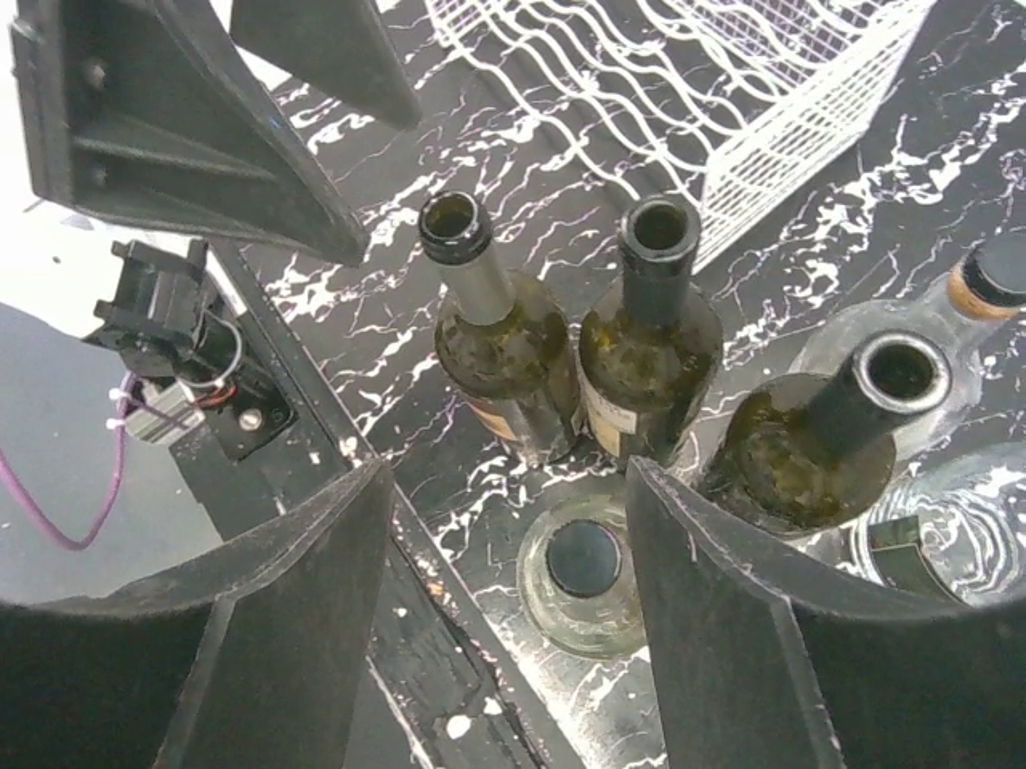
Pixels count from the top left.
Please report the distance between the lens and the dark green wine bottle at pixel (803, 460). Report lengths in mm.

Around 266 millimetres.

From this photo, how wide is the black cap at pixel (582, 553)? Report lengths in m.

0.026 metres

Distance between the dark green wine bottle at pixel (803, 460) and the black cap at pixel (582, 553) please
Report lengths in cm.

Looks like 10.9 centimetres.

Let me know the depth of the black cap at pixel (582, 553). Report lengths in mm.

Looks like 228 millimetres.

